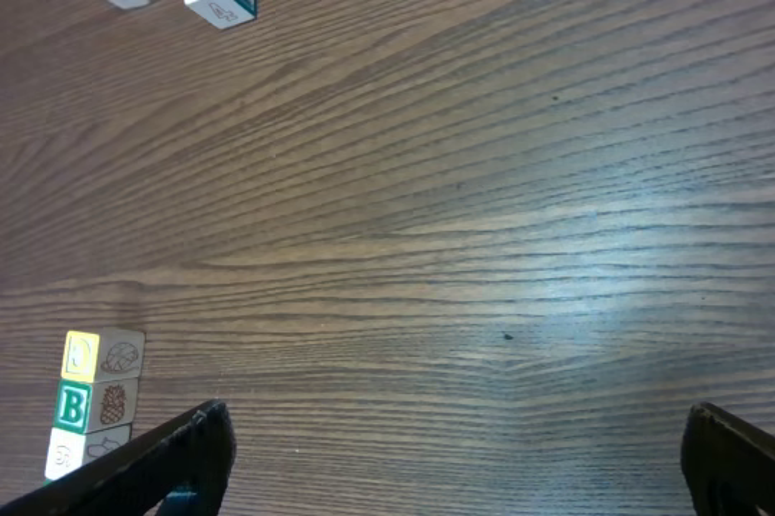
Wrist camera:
<question>How far does the bird block at 96,406 sit from the gripper fingertips?
a) 15.4cm
b) 55.3cm
c) 29.2cm
d) 8.1cm</question>
<answer>c)</answer>
